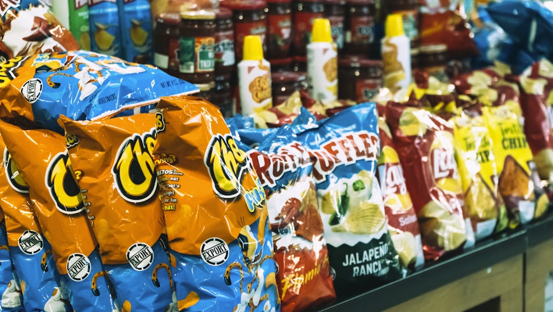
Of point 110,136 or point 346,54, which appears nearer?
point 110,136

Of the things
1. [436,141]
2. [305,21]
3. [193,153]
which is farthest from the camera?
[305,21]

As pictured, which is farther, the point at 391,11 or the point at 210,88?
the point at 391,11

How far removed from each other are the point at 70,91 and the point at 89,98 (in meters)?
0.04

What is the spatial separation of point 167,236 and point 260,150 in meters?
0.29

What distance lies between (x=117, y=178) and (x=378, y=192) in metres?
0.58

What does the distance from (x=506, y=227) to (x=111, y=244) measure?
1057 millimetres

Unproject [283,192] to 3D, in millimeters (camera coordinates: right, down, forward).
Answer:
(14, 70, 1297)

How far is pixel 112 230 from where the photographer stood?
3.61 feet

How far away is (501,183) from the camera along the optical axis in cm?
171

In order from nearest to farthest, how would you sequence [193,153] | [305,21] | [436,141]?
[193,153], [436,141], [305,21]

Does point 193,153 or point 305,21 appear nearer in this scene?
point 193,153

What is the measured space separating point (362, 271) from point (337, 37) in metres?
0.79

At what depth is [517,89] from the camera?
6.13 feet

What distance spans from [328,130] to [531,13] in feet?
3.27

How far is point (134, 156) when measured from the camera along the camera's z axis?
1123 millimetres

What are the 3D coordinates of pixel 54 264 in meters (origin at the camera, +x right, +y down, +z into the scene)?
(-0.39, 0.19, 1.20)

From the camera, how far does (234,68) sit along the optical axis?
5.68ft

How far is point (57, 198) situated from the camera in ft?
3.72

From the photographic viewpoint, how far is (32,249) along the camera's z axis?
1.19 meters

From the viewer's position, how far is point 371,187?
141 cm

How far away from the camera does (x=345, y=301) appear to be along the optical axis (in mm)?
1349

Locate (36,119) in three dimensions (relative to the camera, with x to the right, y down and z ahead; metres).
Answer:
(-0.43, -0.07, 1.21)
